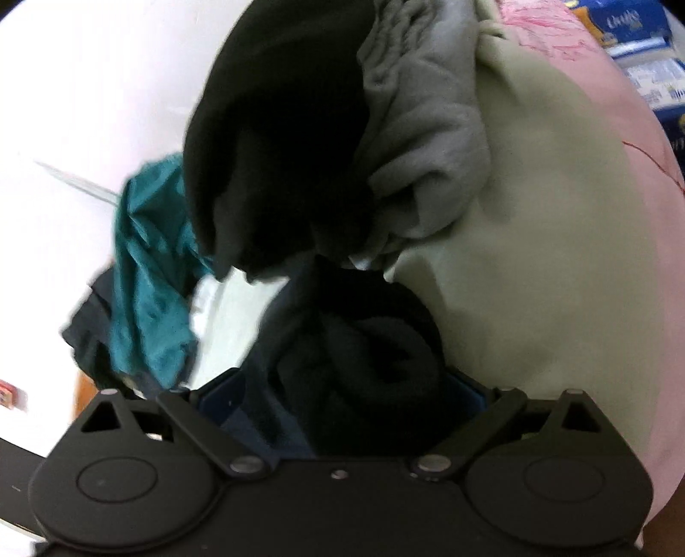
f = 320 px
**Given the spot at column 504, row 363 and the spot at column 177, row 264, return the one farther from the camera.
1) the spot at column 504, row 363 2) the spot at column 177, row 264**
2

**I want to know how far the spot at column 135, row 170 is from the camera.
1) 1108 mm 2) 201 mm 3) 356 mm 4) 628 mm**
1

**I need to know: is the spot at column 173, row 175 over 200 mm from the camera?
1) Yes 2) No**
1

